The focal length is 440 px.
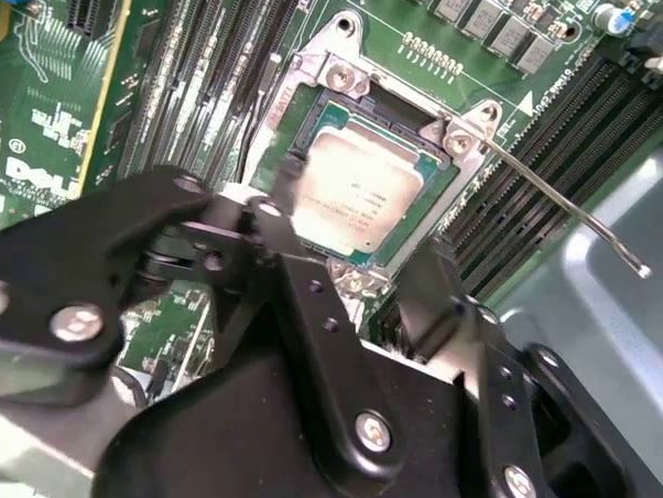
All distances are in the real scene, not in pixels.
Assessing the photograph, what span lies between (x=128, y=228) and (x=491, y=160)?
0.414ft

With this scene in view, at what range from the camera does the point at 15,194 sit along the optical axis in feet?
0.53

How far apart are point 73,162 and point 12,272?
0.357 ft

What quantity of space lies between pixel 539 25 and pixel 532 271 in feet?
0.32

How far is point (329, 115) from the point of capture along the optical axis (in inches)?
5.54

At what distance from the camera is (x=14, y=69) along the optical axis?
135mm

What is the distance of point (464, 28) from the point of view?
0.412ft

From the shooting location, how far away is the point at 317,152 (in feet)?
0.48

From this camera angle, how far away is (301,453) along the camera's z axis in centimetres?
6.3

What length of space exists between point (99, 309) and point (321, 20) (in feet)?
0.35

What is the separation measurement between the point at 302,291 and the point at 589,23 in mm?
124

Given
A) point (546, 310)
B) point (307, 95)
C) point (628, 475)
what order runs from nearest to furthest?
point (628, 475) → point (307, 95) → point (546, 310)

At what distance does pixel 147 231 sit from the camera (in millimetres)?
86

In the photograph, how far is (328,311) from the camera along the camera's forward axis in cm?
8.4

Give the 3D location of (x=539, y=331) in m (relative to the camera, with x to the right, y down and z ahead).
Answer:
(0.084, 0.033, 0.176)

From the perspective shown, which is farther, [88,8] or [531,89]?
[531,89]

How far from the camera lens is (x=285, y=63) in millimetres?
135

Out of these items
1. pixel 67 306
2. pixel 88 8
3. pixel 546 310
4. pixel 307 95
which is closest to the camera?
pixel 67 306

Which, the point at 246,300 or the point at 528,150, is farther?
the point at 528,150

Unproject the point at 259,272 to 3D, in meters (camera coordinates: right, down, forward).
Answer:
(-0.016, 0.005, 0.098)

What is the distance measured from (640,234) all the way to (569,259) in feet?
0.09

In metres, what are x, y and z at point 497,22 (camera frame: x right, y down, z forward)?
(0.049, -0.068, 0.128)

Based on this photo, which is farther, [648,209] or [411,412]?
[648,209]
